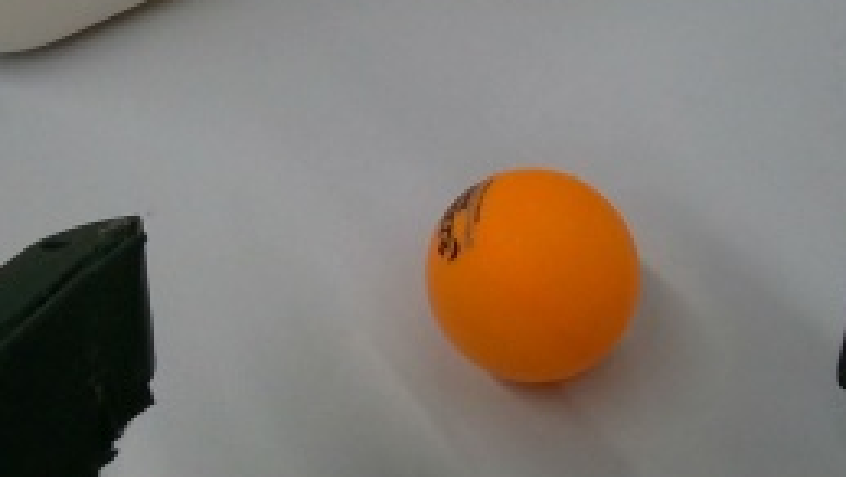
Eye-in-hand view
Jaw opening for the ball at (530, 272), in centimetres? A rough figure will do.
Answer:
4cm
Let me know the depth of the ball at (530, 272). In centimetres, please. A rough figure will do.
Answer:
12cm
